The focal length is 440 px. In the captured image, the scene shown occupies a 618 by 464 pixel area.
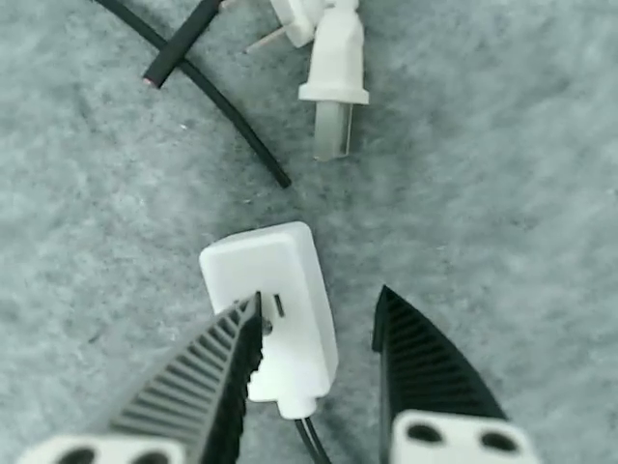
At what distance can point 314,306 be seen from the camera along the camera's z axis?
116 mm

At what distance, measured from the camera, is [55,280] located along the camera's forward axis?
12.9 centimetres

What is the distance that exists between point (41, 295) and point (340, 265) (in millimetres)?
89

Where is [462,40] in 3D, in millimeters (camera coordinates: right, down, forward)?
(39, -45, 105)

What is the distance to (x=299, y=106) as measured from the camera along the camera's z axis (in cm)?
11.4

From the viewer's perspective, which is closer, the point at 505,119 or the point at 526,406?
the point at 505,119

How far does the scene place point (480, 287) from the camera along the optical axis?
12.3 centimetres

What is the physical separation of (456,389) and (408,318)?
0.86 inches

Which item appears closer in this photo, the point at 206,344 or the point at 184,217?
the point at 206,344

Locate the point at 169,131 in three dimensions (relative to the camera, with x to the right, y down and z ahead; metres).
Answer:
(-0.035, -0.026, 0.119)

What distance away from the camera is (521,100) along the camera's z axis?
10.9 centimetres

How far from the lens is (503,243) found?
0.119m

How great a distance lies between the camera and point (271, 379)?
0.399 ft

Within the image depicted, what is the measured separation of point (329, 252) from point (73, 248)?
0.074 m

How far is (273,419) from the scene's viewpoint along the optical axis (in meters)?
0.140

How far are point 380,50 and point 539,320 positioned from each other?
8.7 cm

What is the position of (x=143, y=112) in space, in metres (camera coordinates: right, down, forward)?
(-0.041, -0.031, 0.117)

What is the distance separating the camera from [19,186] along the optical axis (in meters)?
0.123

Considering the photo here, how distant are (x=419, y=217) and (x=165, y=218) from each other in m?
0.071

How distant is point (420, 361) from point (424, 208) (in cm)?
4.3

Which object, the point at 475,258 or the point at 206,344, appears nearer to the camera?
the point at 206,344
